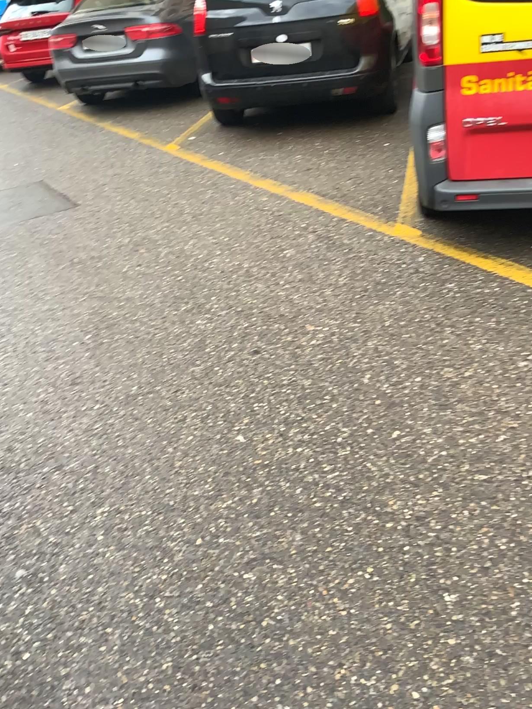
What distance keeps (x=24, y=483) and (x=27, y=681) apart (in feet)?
2.58

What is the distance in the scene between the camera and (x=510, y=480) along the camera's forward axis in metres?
2.12

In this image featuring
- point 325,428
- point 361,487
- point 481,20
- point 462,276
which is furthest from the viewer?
point 462,276

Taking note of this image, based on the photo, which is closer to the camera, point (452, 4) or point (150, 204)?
point (452, 4)

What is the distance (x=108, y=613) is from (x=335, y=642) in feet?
2.04

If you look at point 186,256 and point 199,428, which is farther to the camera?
point 186,256

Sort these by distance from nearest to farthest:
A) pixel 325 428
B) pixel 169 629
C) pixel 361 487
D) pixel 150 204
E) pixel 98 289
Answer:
pixel 169 629 < pixel 361 487 < pixel 325 428 < pixel 98 289 < pixel 150 204

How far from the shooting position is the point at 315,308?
3247 mm

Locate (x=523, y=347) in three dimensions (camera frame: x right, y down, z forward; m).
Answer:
(1.03, -0.03, 2.75)

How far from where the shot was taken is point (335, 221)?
419 centimetres

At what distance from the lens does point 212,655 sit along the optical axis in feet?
5.71

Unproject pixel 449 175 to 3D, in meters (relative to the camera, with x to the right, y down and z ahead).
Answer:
(0.88, -0.86, 3.29)

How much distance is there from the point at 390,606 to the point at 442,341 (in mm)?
1341

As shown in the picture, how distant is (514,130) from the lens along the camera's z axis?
10.4 ft

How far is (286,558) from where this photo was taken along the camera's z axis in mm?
1976

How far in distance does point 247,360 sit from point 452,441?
3.17 ft

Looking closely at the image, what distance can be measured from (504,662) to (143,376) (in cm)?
179

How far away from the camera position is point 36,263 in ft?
13.6

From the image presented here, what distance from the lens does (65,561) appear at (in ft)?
6.80

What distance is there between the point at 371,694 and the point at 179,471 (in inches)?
39.4

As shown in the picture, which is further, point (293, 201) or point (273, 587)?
point (293, 201)

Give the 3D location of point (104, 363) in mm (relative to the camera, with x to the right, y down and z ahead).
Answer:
(-709, 40, 3051)

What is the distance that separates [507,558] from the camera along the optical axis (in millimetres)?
1865
